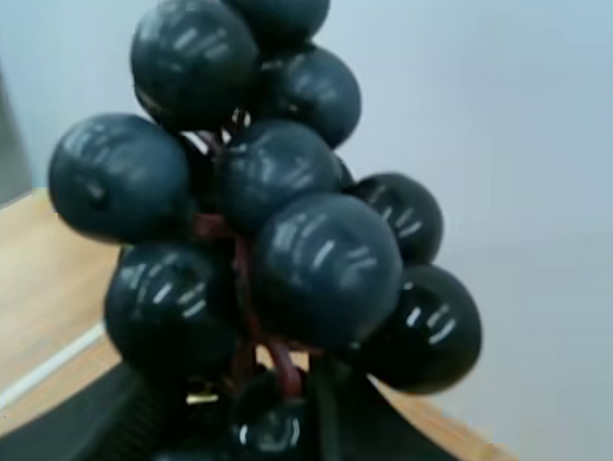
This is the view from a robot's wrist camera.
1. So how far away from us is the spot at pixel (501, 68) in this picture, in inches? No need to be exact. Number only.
13
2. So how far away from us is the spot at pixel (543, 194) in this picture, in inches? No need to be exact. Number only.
14
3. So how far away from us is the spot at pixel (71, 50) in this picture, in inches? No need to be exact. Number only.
24
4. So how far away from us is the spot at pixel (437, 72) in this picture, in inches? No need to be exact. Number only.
14
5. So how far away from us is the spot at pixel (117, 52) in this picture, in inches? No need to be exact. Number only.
22
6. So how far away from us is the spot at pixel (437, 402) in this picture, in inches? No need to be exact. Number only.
21
